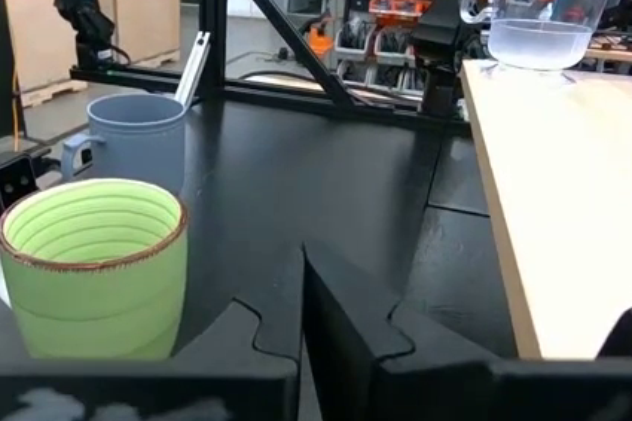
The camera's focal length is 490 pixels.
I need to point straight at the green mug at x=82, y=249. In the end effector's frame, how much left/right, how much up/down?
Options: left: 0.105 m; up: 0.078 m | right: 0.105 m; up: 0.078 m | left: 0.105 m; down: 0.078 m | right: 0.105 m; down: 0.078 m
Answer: left: 0.105 m; down: 0.078 m
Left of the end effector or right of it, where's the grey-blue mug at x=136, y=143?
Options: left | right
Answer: left
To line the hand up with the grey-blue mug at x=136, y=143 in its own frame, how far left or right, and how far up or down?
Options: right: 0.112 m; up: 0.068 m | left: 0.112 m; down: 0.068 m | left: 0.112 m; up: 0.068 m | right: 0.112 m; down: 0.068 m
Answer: left: 0.112 m; down: 0.068 m
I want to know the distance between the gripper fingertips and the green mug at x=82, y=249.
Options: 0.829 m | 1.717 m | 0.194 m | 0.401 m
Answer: 0.194 m
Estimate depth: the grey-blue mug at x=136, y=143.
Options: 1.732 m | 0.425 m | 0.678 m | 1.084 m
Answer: 0.425 m
